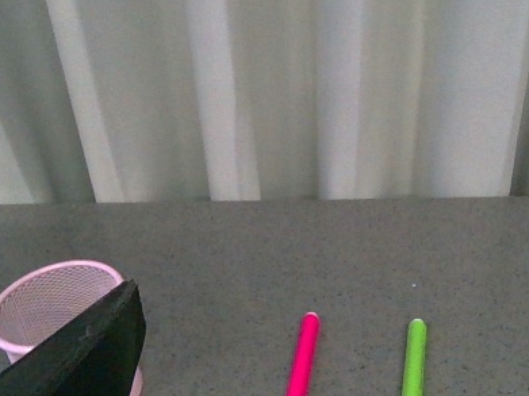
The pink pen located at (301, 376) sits 35cm from the gripper's fingertips.
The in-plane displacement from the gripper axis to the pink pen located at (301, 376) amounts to 2cm left and 28cm down.
